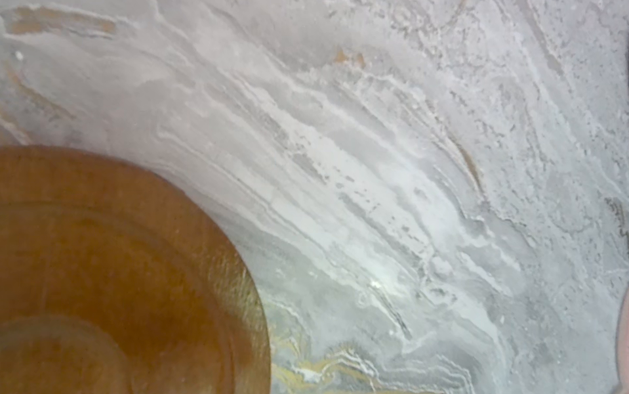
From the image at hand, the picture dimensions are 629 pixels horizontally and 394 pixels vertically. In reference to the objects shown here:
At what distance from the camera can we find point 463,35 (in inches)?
6.13

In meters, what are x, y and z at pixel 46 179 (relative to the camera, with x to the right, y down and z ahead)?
(-0.058, -0.004, 0.092)

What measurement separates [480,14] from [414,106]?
0.042 m

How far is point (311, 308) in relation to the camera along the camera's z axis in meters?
0.137

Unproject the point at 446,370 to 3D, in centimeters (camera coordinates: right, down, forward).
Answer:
(4.7, 5.8, 16.4)

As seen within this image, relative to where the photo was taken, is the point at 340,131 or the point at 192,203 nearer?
the point at 192,203

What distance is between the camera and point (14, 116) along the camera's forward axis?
0.318 feet

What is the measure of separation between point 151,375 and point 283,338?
40 mm

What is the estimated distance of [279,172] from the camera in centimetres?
12.9

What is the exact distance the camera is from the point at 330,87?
134 millimetres

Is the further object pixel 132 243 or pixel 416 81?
pixel 416 81

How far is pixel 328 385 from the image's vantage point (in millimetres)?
142

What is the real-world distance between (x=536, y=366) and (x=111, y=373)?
162 millimetres

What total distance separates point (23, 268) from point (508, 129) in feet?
0.527

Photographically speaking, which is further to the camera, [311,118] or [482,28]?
[482,28]

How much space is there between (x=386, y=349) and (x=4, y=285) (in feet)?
0.368

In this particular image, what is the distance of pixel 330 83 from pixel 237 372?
0.265 feet

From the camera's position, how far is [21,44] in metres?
0.096

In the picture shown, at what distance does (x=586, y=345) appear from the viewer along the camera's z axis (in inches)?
7.93

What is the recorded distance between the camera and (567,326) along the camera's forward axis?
0.194 meters

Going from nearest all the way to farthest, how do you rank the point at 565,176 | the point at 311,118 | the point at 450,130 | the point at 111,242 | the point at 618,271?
the point at 111,242, the point at 311,118, the point at 450,130, the point at 565,176, the point at 618,271

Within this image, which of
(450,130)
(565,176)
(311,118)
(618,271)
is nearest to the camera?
(311,118)

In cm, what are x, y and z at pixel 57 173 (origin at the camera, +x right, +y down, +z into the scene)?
(-5.6, -0.5, 9.3)
